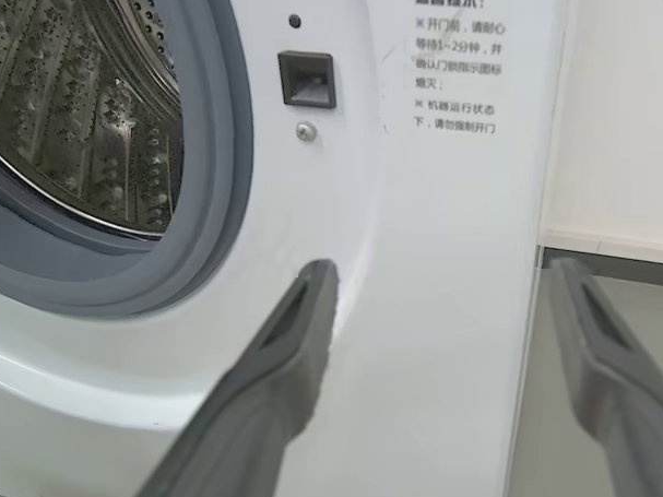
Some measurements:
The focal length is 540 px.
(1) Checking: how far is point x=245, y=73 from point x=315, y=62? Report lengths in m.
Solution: 0.036 meters
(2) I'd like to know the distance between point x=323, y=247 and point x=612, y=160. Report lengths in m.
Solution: 0.658 meters
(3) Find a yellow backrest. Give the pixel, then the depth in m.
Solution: This image doesn't seem to have a yellow backrest in it.
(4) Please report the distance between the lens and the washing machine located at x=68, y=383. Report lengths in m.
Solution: 0.442 meters
